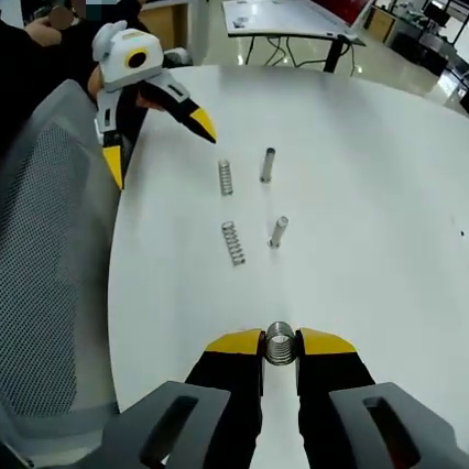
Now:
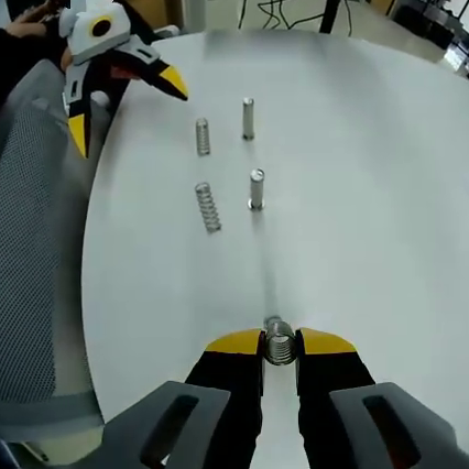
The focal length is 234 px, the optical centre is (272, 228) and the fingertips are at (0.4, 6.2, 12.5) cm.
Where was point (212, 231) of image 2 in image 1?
[237, 264]
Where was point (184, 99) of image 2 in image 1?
[212, 142]
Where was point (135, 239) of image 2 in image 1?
[164, 268]
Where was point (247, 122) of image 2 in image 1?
[266, 167]
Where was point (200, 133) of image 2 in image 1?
[223, 173]
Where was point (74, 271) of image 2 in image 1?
[99, 291]
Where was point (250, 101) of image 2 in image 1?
[271, 150]
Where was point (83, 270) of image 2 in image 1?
[109, 290]
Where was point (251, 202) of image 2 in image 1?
[270, 239]
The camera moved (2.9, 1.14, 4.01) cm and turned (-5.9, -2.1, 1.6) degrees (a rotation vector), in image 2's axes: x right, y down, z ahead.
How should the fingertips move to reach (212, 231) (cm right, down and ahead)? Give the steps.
Same point in image 1: (237, 264)
Lens distortion: small
Without the rotation = (237, 264) rotated by (5.9, 2.1, -1.6) degrees = (247, 240)
Disparity in x = 247 - 212 = 35 px
Pixels from centre = 247 - 272 = -25 px
Depth = (focal length * move right - pixels from centre * move ahead) / disparity = (234 * 2.9 - (-25) * 4.01) / 35 = (678.6 - (-100.25)) / 35 = 778.85 / 35 = 22.3 cm
Right of the camera ≈ -5.9 cm
Down from the camera ≈ 0.3 cm
From the fingertips = (right, down, depth) - fingertips = (-5.9, 0.3, 22.3) - (0.4, 6.2, 12.5) = (-6.3, -5.9, 9.8) cm
Would closing now pinch that exact spot? no
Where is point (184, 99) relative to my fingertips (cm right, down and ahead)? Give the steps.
Same point in image 1: (212, 142)
Lens distortion: too large to triangulate
Depth ≈ 21.9 cm
Right of the camera ≈ -9.8 cm
Down from the camera ≈ -14.4 cm
From the fingertips = (right, down, depth) - fingertips = (-9.8, -14.4, 21.9) - (0.4, 6.2, 12.5) = (-10.2, -20.6, 9.4) cm
Would closing now pinch that exact spot? no
